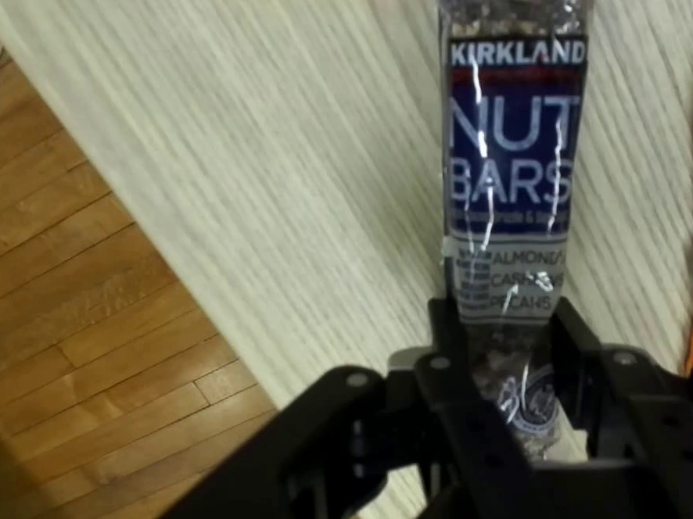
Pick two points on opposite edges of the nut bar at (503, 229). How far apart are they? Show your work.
True span ~ 3.2 cm
Opposite edges: (443, 229), (568, 229)
Apparent span = 568 - 443 = 125 px
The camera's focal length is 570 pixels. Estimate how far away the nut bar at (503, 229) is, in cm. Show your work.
Distance = focal length * true span / apparent span = 570 * 3.2 / 125 = 14.6 cm
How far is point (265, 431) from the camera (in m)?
0.105
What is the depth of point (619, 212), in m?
0.179
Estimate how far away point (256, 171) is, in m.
0.181
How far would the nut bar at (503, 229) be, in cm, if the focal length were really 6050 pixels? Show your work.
Distance = focal length * true span / apparent span = 6050 * 3.2 / 125 = 154.9 cm
